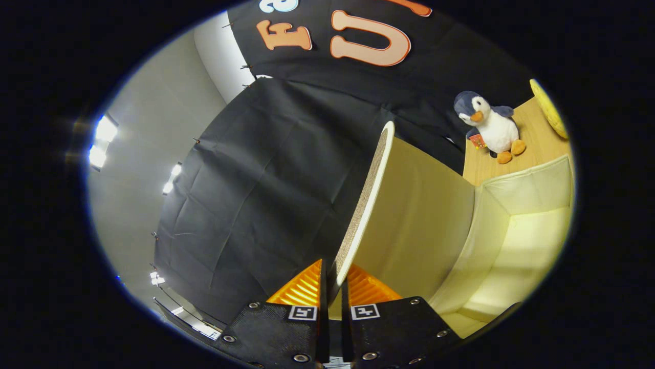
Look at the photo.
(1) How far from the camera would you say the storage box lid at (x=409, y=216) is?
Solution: approx. 17.6 cm
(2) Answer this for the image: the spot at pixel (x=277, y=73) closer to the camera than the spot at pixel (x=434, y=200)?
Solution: no
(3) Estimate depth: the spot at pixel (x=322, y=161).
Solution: approx. 76.1 cm
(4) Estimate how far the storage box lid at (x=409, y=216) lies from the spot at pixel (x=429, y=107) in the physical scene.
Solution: approx. 75.1 cm
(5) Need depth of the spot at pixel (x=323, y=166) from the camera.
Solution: approx. 75.8 cm
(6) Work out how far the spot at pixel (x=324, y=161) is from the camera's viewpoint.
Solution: approx. 76.0 cm
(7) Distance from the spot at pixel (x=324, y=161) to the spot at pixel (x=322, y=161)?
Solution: approx. 1.0 cm
